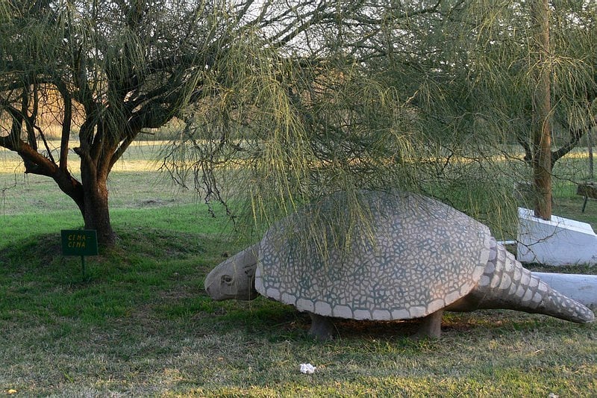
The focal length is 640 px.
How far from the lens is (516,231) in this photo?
6000mm

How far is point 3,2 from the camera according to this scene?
16.7ft

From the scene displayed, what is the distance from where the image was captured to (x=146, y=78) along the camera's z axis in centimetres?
604

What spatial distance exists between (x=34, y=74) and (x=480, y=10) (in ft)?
12.6

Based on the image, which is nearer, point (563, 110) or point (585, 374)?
point (585, 374)

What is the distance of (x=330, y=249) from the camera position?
5.14 meters

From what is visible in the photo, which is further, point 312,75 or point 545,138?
point 545,138

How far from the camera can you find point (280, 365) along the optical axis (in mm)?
4707

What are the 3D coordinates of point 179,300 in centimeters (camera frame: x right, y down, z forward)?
(-128, 110, 688)

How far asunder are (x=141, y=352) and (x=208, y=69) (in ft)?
8.04

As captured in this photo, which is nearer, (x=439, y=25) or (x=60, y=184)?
(x=439, y=25)

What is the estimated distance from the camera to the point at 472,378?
13.8ft

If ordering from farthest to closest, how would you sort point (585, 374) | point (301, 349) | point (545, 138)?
point (545, 138) > point (301, 349) > point (585, 374)

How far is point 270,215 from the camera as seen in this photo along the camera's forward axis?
4793 millimetres

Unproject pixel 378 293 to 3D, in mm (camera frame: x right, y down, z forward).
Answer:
(632, 741, 5023)

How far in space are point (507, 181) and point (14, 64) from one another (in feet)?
14.4

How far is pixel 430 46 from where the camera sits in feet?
18.7

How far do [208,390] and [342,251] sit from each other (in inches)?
62.0

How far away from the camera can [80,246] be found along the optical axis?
6.94 metres

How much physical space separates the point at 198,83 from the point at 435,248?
261 cm

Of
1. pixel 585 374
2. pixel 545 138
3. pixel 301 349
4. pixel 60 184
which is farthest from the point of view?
pixel 60 184

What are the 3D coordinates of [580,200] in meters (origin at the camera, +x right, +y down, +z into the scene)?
(6.06, 0.03, 13.71)

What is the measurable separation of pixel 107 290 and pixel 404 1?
440 cm
